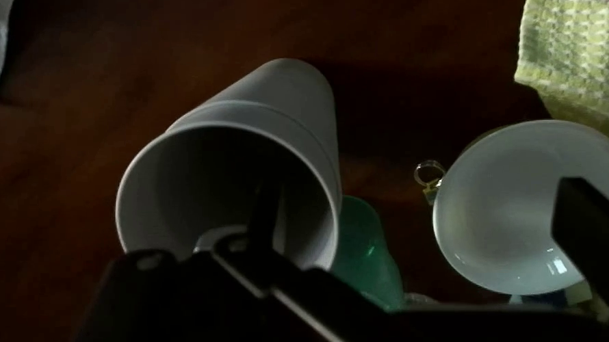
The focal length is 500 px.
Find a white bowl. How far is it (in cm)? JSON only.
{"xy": [497, 190], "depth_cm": 36.6}
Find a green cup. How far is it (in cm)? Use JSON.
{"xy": [364, 265], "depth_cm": 33.8}
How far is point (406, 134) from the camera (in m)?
0.39
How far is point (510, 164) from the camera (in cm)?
35.4
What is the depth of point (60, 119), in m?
0.40
